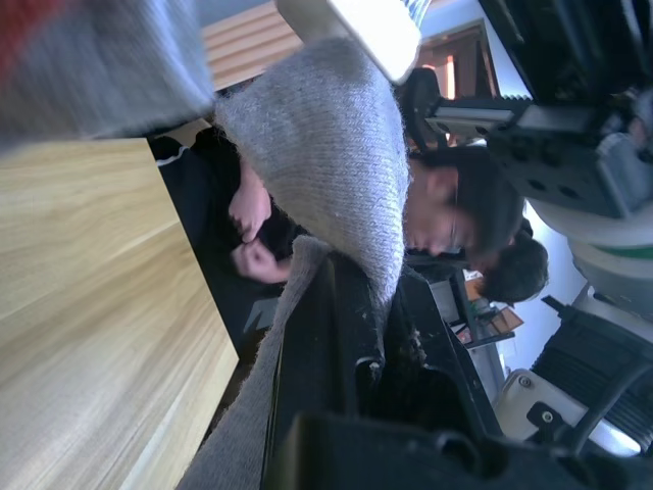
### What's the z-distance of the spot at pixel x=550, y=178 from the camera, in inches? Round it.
5 inches

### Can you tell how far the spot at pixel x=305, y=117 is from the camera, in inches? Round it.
3 inches

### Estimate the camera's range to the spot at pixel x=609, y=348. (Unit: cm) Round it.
18 centimeters

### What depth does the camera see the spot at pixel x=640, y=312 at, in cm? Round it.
17 centimeters

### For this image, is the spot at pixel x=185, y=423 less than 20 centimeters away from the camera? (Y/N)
N

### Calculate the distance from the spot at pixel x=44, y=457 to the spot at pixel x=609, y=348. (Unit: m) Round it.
0.31 meters

